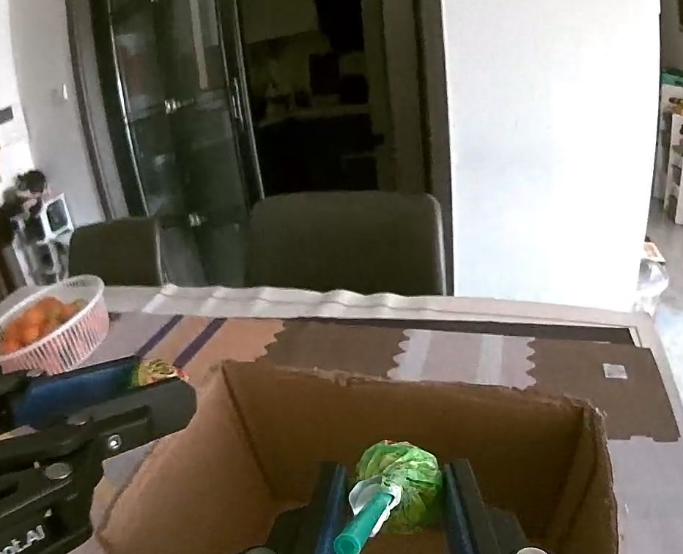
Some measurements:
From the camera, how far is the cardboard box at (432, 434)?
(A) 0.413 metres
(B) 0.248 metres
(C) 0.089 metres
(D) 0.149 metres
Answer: B
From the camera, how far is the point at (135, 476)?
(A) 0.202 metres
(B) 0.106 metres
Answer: A
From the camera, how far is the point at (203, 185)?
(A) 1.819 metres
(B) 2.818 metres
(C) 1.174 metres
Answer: A
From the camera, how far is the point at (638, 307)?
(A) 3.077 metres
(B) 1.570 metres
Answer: B
